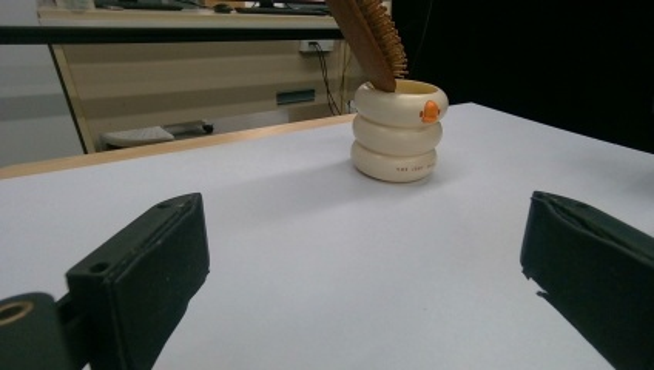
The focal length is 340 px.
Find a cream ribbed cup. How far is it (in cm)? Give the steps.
Location: (395, 125)
Opposite edges: (354, 127), (442, 134)
Size in the image = √((442 − 354)² + (134 − 127)²) = 88 px
Actual size ≈ 9.6 cm
Depth = focal length × actual size / size in the image = 340 × 9.6 / 88 = 37.1 cm
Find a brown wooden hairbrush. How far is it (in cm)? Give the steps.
Location: (364, 22)
Opposite edges: (351, 50), (393, 27)
Size in the image = √((393 − 351)² + (50 − 27)²) = 48 px
Actual size ≈ 4.5 cm
Depth = focal length × actual size / size in the image = 340 × 4.5 / 48 = 31.9 cm
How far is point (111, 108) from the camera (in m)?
1.270
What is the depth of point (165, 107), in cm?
137.3
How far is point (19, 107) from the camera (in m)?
1.096
